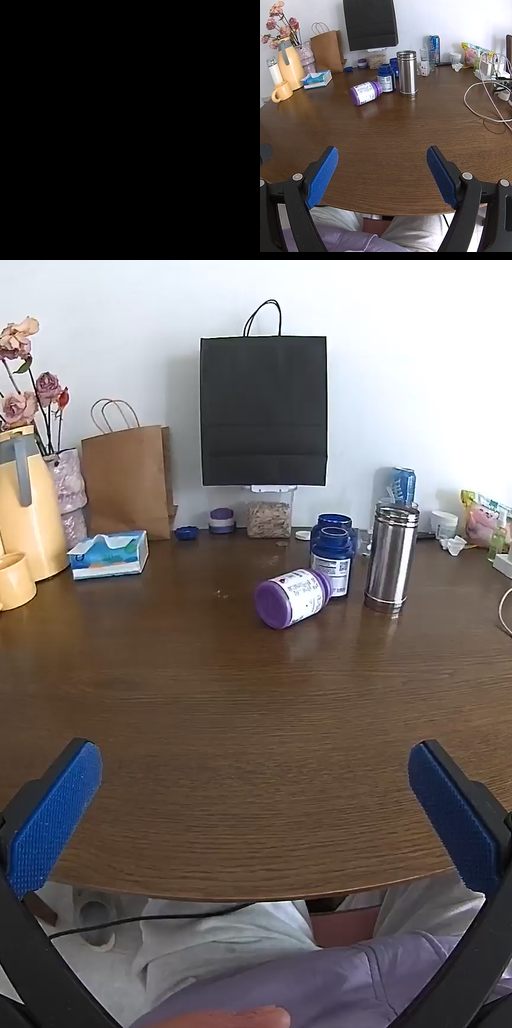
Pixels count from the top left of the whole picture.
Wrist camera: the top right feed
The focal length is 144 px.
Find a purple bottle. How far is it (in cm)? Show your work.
Position in the image: (364, 93)
Opposite edges: (351, 97), (381, 86)
Size in pixels = √((381 − 351)² + (97 − 86)²) = 32 px
Real size ≈ 10.6 cm
Depth = focal length × real size / size in pixels = 144 × 10.6 / 32 = 47.7 cm
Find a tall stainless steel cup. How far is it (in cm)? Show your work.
Position in the image: (407, 73)
Opposite edges: (405, 50), (410, 97)
Size in pixels = √((410 − 405)² + (97 − 50)²) = 47 px
Real size ≈ 15.5 cm
Depth = focal length × real size / size in pixels = 144 × 15.5 / 47 = 47.5 cm
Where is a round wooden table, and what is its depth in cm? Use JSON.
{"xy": [396, 131], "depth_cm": 35.0}
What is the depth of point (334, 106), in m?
0.493
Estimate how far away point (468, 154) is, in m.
0.258
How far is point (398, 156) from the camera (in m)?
0.287
